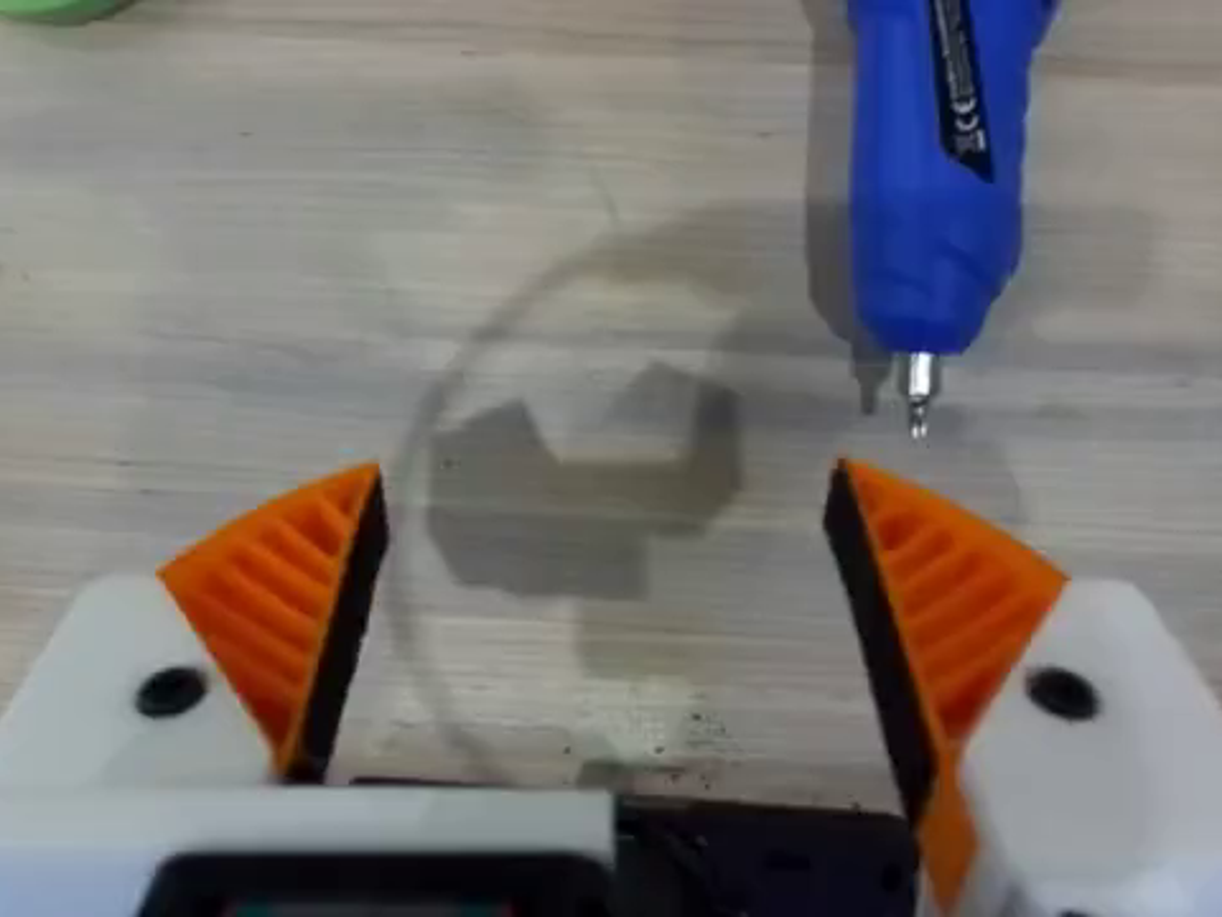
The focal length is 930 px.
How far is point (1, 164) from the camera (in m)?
0.296
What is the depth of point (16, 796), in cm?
10.2
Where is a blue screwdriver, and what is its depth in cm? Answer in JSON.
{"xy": [943, 49], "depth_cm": 24.0}
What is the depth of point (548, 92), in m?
0.286
